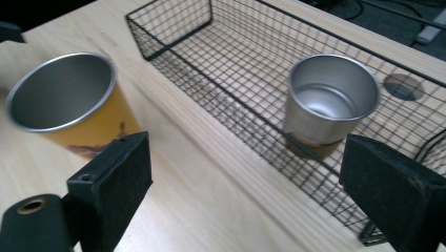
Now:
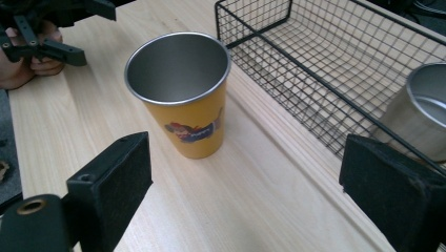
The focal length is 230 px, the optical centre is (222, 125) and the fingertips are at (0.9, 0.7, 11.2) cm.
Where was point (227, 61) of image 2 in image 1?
[112, 77]
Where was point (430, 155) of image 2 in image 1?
[322, 140]
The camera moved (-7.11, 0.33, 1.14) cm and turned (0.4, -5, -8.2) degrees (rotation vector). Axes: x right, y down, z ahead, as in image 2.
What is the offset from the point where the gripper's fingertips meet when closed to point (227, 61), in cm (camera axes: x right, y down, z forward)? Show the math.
In image 1: (112, 77)
Lens distortion: small
Without the rotation = (112, 77) rotated by (-0.4, 5, 8.2) degrees = (143, 67)
Parallax in x = 143 − 227 = -84 px
Pixels from centre = 143 − 222 = -79 px
Depth = (focal length × move right − pixels from centre × move ahead) ÷ parallax = (230 × (-7.11) − (-79) × 1.14) ÷ (-84) = (-1635.3 − (-90.06)) ÷ (-84) = -1545.24 ÷ (-84) = 18.4 cm
Right of the camera = (x − centre x) × depth ÷ focal length = (227 − 222) × 18.4 ÷ 230 = 0.4 cm
Down from the camera = (y − centre y) × depth ÷ focal length = (61 − 125) × 18.4 ÷ 230 = -5.1 cm
From the fingertips = (right, down, depth) − fingertips = (0.4, -5.1, 18.4) − (0.9, 0.7, 11.2) = (-0.5, -5.8, 7.2) cm
Between the fingers? no
